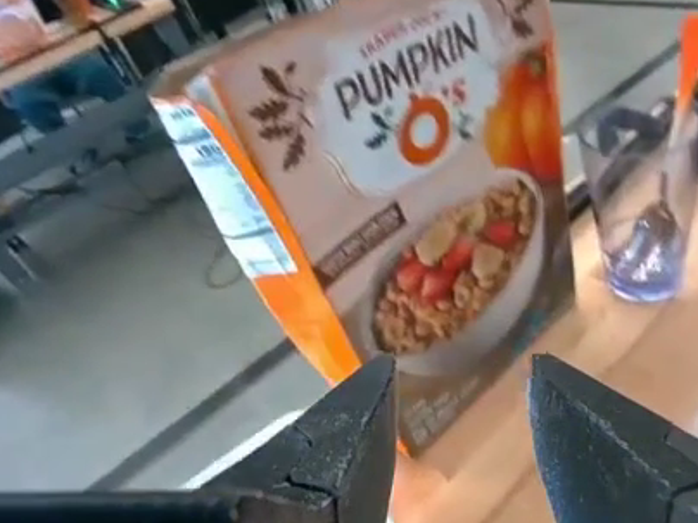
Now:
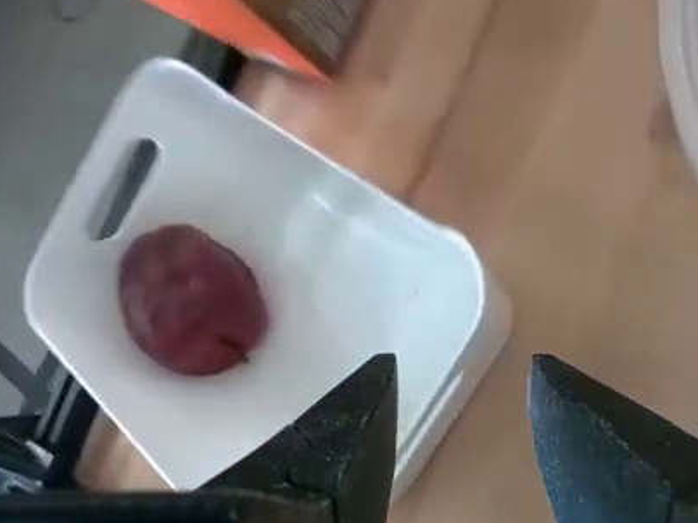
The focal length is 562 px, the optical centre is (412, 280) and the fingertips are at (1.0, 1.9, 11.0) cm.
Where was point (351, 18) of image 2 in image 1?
[441, 423]
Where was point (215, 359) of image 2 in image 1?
out of view
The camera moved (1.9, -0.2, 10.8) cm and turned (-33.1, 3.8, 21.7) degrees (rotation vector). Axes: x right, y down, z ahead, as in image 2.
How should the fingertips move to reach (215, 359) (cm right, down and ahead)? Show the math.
In image 1: out of view, so can't triangulate
Depth by eye ~ 27.7 cm
Right of the camera = (x - centre x) * depth / focal length = (215 - 412) * 27.7 / 562 = -9.7 cm
Down from the camera = (y - centre y) * depth / focal length = (359 - 280) * 27.7 / 562 = 3.9 cm
From the fingertips = (right, down, depth) - fingertips = (-9.7, 3.9, 27.7) - (1.0, 1.9, 11.0) = (-10.7, 2.0, 16.7) cm
Between the fingers? no
